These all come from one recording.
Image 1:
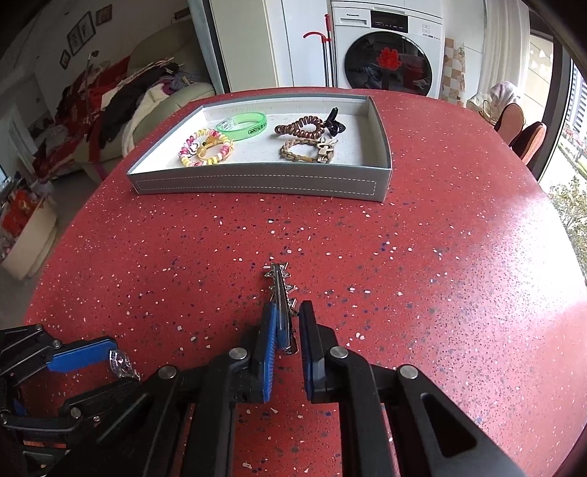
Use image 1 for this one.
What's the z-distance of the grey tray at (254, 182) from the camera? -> 0.204m
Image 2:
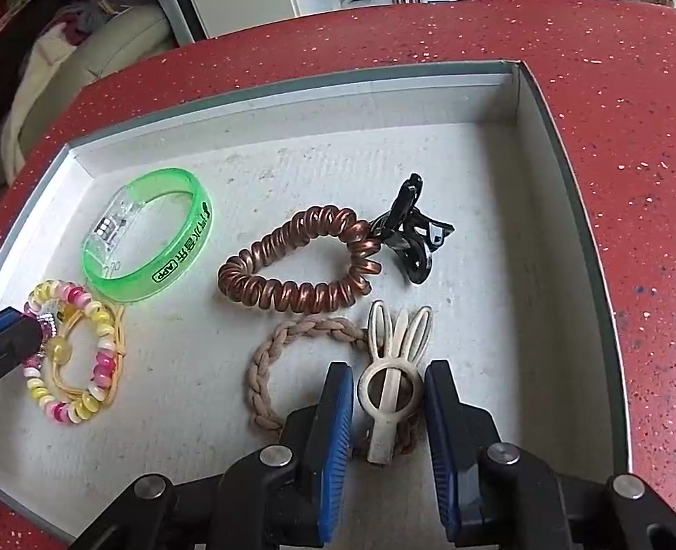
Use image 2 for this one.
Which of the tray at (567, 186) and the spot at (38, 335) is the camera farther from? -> the spot at (38, 335)
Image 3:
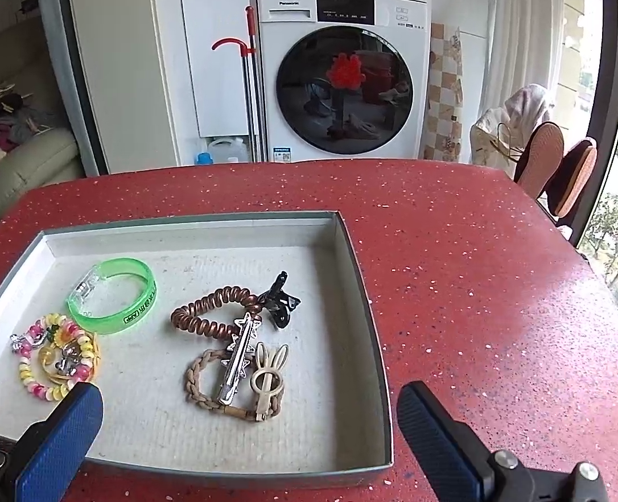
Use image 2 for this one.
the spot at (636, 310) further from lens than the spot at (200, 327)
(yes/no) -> no
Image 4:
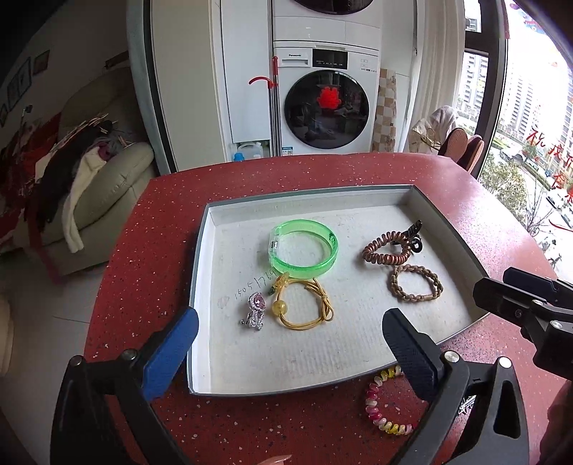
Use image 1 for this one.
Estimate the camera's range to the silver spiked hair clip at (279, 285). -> 0.141m
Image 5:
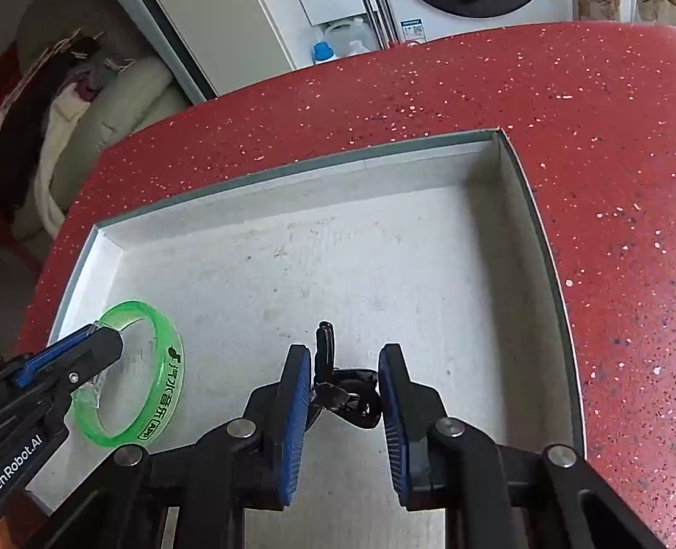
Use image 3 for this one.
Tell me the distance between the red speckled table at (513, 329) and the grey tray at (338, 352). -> 0.151m
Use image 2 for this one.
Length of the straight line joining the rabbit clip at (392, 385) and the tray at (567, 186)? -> 0.085m
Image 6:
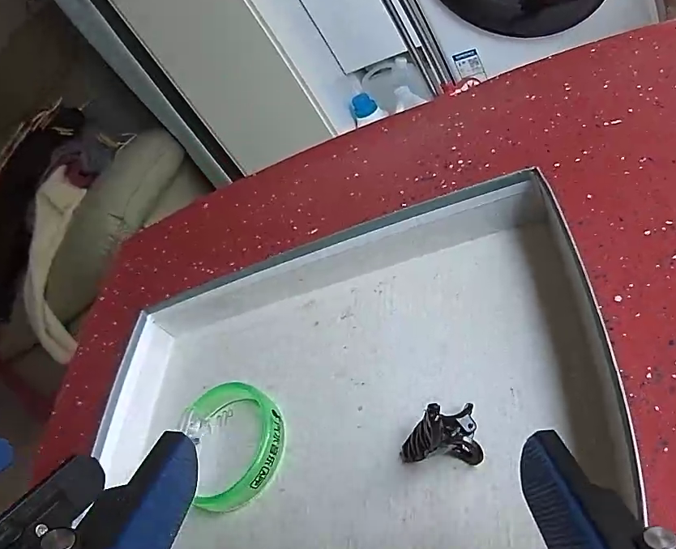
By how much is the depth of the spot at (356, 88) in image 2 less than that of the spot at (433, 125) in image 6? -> 0.203m
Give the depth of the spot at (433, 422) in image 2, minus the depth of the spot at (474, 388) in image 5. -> -0.049m
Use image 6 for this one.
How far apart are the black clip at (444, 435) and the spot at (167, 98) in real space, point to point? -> 1.088m
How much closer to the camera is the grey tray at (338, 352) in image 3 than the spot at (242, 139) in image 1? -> 0.062m
